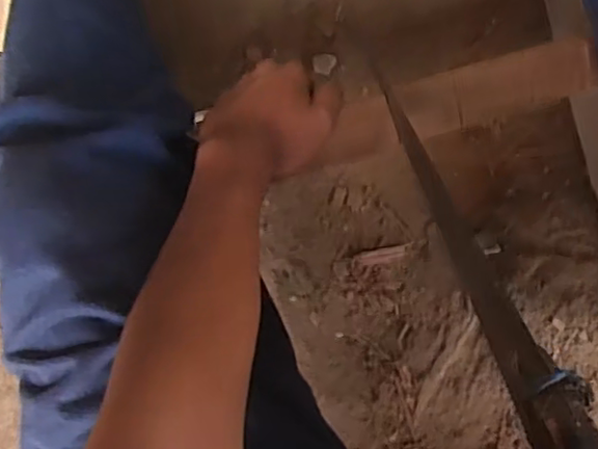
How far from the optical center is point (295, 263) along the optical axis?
63.9 centimetres

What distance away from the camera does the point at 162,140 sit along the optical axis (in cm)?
43.7

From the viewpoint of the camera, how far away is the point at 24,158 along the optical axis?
38.4cm

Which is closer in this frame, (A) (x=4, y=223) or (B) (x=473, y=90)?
(A) (x=4, y=223)

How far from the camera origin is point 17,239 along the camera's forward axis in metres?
0.363

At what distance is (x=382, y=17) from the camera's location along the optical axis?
66.5 cm

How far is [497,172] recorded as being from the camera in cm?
64.9

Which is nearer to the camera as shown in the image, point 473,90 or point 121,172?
point 121,172

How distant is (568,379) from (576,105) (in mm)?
420

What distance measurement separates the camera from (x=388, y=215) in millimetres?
646

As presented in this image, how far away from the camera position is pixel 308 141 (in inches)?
18.37

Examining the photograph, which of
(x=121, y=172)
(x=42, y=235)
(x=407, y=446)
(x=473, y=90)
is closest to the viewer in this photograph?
(x=42, y=235)

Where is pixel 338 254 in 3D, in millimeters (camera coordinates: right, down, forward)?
(40, 30, 642)

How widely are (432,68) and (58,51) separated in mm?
357

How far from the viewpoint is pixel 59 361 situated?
0.355 meters

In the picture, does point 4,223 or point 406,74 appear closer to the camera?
point 4,223

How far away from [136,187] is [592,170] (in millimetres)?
444

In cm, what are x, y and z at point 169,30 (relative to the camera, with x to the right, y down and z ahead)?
(-12.4, -18.6, 66.0)

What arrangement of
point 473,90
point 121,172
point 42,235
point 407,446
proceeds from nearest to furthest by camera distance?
point 42,235, point 121,172, point 473,90, point 407,446

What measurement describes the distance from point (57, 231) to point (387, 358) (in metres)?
0.359

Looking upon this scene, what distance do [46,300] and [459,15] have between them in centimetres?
49.2

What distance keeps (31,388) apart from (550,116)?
0.529m

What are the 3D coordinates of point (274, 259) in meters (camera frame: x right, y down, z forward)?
(-0.022, 0.035, 0.638)
